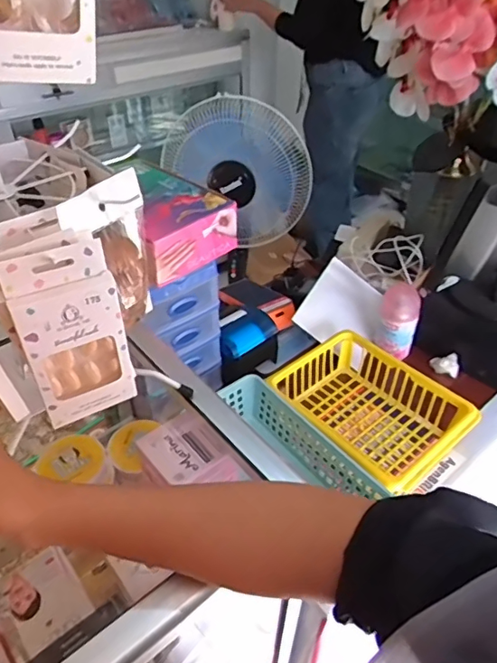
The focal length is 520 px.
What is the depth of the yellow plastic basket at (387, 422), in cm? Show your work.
Opposite edges: (312, 348), (442, 461)
Actual size: about 25.6 cm
Size in the image = sqrt((442 - 312)^2 + (461 - 348)^2) = 172 px
Distance = focal length * actual size / size in the image = 520 * 25.6 / 172 = 77.4 cm
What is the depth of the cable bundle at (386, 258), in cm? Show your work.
Opposite edges: (350, 256), (423, 256)
Actual size: about 14.7 cm
Size in the image = 423 - 350 = 73 px
Distance = focal length * actual size / size in the image = 520 * 14.7 / 73 = 104.7 cm
